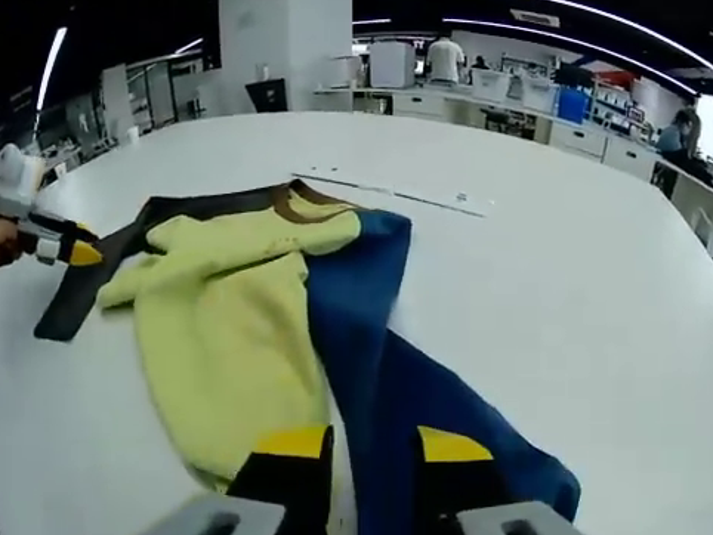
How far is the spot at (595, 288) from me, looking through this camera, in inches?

Roughly 9 in.

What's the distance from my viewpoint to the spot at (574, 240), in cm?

That's 30 cm.

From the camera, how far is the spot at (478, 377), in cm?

Roughly 17 cm.

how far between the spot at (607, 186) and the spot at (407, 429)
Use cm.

Best guess: 66 cm.

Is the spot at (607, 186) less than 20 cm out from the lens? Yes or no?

No.

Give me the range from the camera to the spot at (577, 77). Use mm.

About 3564 mm from the camera.

